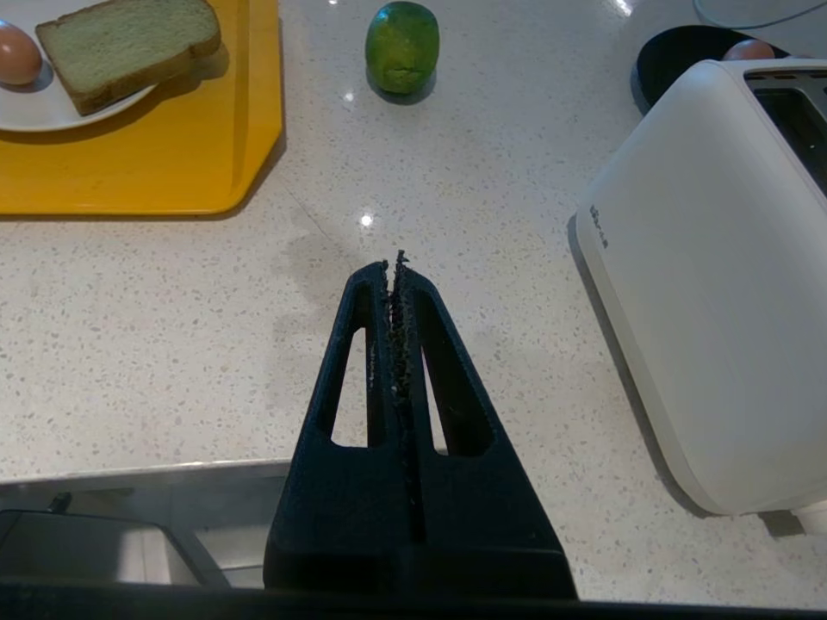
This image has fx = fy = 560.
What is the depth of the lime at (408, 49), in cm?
45.5
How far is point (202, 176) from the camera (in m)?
0.419
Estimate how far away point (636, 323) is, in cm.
34.8
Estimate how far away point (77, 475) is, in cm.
30.9
